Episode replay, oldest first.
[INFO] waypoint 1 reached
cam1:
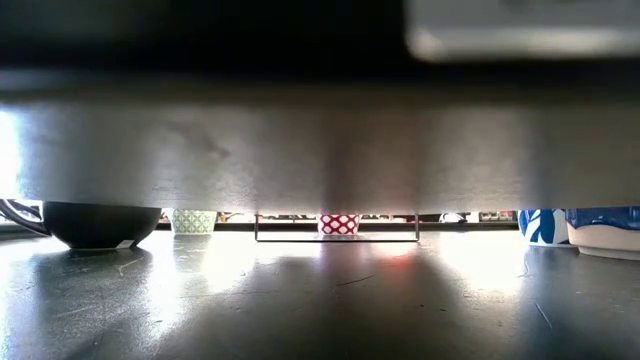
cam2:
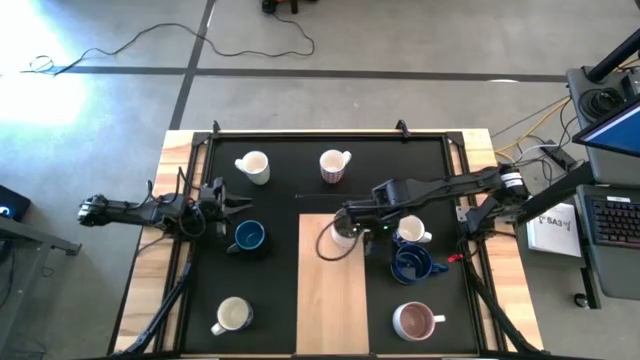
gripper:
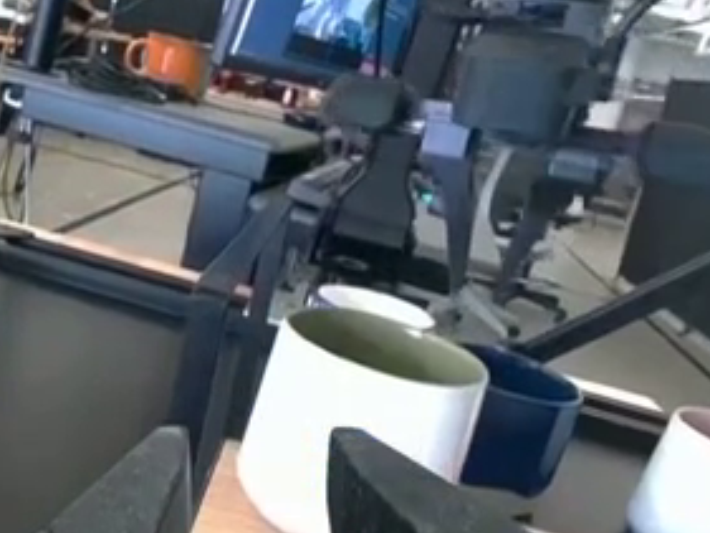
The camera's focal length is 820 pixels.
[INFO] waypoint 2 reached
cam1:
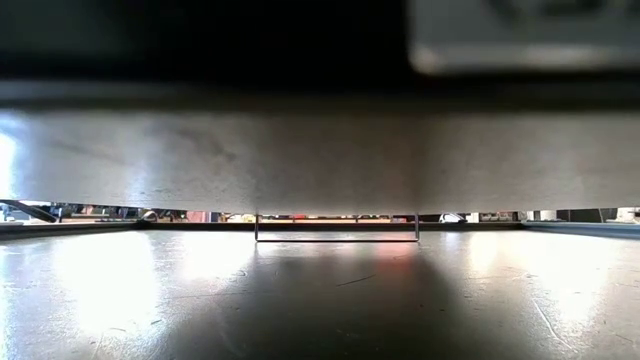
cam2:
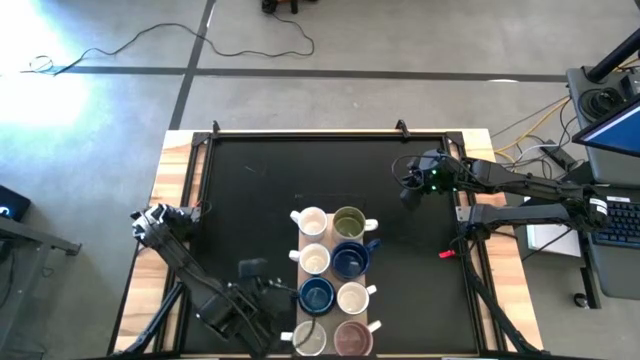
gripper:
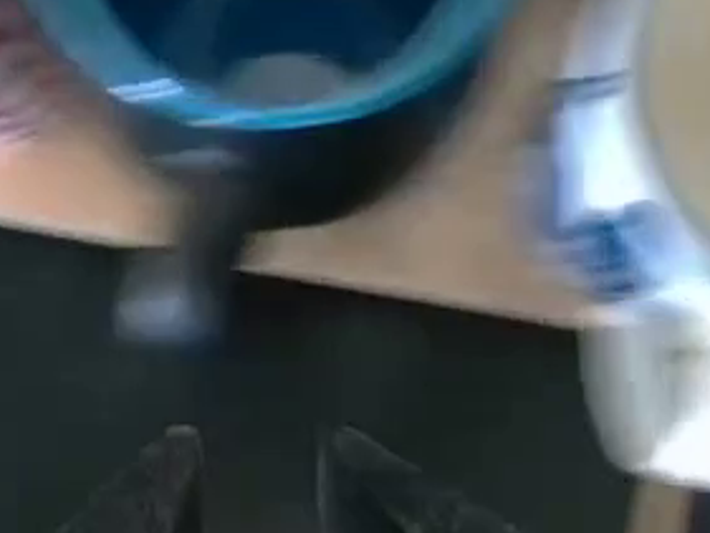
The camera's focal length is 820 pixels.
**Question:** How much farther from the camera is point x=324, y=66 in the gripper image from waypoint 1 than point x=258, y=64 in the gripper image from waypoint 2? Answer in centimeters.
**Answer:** 100.4 centimetres

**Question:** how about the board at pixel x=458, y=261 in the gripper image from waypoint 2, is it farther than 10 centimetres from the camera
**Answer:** yes

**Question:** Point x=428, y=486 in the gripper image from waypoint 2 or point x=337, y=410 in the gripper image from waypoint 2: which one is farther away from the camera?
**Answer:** point x=337, y=410 in the gripper image from waypoint 2

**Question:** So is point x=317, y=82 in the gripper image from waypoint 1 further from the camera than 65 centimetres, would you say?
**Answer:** yes

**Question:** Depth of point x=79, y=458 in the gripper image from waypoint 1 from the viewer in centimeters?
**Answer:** 48.0 centimetres

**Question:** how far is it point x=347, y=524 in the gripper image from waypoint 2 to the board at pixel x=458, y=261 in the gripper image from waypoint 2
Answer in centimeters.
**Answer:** 16.1 centimetres

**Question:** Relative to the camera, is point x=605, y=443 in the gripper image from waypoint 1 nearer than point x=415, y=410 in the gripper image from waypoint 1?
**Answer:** no

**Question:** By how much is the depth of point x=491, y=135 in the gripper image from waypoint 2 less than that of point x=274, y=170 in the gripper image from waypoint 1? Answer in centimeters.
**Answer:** 90.4 centimetres

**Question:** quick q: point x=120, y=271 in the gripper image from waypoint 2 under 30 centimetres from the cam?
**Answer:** yes

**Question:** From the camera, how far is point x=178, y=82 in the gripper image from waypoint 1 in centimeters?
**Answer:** 134.2 centimetres

